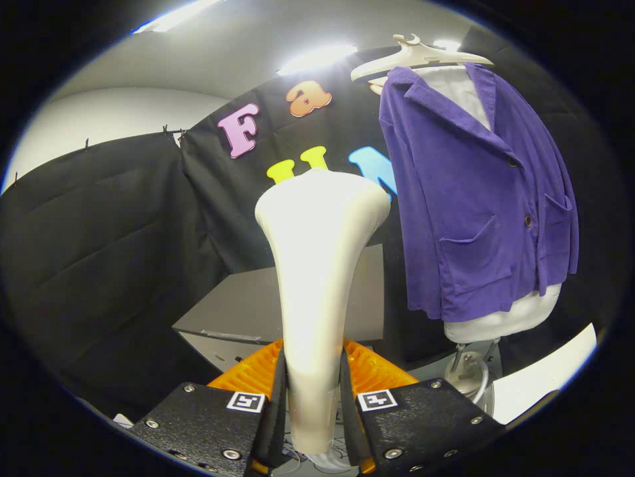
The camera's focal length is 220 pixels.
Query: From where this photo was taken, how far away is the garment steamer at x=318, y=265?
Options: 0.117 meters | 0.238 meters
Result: 0.117 meters
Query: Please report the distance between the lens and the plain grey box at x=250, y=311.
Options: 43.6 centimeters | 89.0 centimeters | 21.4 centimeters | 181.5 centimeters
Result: 43.6 centimeters
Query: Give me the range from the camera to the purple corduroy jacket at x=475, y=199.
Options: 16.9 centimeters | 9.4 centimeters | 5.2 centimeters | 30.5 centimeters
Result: 30.5 centimeters
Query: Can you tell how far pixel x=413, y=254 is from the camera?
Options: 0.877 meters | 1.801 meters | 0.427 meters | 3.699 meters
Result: 0.427 meters
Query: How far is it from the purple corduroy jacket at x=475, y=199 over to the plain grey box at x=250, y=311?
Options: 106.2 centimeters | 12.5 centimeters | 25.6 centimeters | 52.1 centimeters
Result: 52.1 centimeters
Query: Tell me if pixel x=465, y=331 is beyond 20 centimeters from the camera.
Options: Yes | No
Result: Yes
